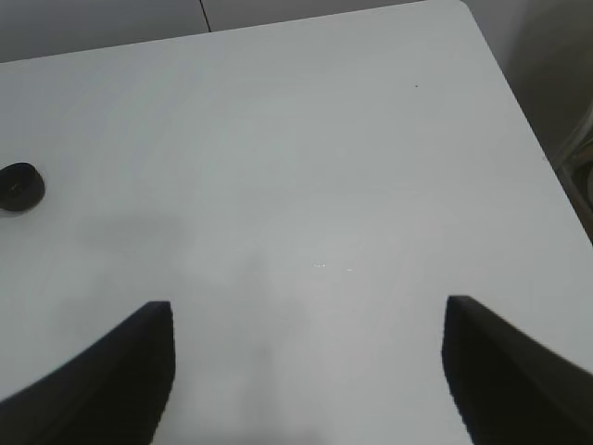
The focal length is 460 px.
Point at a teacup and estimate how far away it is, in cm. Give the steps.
Pixel: (18, 185)
Endpoints: (22, 162), (22, 212)
Size in the image = 212 - 162 = 50 px
Physical size ≈ 5.0 cm
Depth = focal length * physical size / size in the image = 460 * 5.0 / 50 = 46.0 cm
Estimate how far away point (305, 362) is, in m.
0.34
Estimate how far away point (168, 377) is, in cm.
8.2
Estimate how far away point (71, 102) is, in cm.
52.7
